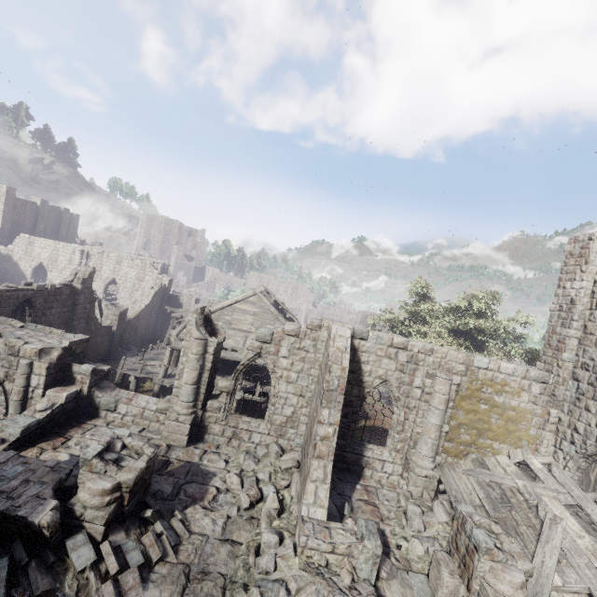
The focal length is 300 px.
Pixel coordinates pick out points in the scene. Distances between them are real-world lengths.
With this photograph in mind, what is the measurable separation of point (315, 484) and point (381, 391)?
26720 mm

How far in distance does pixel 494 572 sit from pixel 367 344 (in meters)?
7.22

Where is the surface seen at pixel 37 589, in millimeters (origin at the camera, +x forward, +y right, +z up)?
(5695, -4974, -5544)

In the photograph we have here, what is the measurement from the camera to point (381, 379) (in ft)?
40.7

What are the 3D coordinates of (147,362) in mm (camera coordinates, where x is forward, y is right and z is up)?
(19812, -9999, -4241)

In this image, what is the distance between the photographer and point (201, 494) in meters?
9.59

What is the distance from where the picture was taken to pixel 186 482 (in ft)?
32.6

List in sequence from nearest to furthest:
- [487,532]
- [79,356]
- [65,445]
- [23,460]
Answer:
1. [23,460]
2. [487,532]
3. [65,445]
4. [79,356]

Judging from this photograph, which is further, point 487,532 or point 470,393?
point 470,393

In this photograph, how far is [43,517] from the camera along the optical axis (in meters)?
6.16

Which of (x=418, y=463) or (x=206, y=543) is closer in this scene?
(x=206, y=543)

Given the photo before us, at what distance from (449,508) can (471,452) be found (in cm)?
274

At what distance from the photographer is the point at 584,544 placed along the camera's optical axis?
8.78 metres

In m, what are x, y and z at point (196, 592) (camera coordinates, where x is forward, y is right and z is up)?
(6.71, -2.30, -6.61)

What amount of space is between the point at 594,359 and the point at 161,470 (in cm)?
1633

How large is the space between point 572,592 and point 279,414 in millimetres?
9749

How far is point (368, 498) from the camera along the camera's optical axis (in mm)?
11203

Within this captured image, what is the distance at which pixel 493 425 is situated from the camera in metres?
12.4

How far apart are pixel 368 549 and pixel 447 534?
3.82 metres

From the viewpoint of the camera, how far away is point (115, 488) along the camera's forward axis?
7.09m

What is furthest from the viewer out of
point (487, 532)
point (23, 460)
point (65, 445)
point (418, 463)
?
point (418, 463)

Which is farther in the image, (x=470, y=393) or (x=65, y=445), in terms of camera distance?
(x=470, y=393)

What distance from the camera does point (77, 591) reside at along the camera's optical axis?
5.98 m
